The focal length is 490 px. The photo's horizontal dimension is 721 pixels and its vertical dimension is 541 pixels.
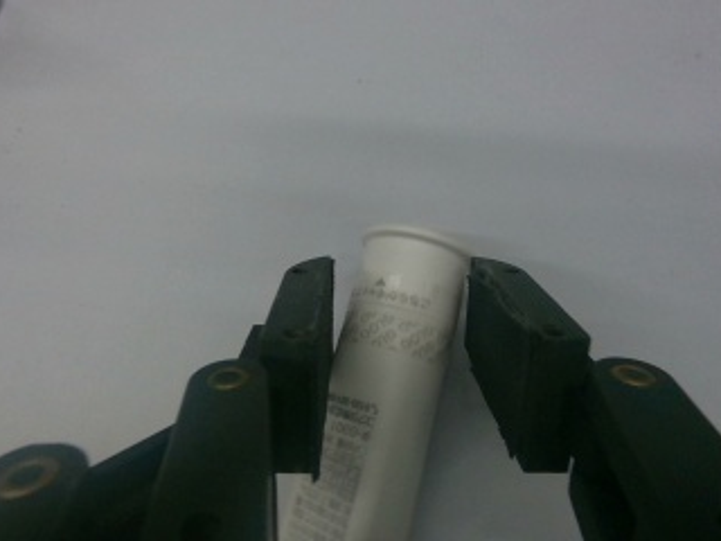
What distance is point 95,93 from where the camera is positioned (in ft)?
0.506

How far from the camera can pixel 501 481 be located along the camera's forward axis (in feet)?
0.355

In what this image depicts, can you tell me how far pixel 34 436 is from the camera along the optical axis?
0.404 ft

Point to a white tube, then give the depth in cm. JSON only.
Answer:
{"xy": [393, 373], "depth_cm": 8.8}

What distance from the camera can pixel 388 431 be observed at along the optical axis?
0.280ft

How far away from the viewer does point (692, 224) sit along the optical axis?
120mm

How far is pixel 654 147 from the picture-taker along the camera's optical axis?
12.7 cm

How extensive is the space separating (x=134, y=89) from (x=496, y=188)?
0.378 feet

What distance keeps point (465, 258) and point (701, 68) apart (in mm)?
96

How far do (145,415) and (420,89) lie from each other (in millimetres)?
115

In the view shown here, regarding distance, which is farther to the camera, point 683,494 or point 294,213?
point 294,213

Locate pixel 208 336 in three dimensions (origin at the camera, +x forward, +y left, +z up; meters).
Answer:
(0.126, 0.039, -0.017)

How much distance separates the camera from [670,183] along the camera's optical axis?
12.4 cm

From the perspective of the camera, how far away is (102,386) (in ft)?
0.410

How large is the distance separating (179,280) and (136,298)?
0.013 meters

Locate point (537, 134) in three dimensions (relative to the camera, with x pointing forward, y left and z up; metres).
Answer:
(0.132, -0.048, 0.037)

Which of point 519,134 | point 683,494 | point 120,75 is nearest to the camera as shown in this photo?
point 683,494

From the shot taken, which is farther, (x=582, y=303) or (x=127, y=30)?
(x=127, y=30)
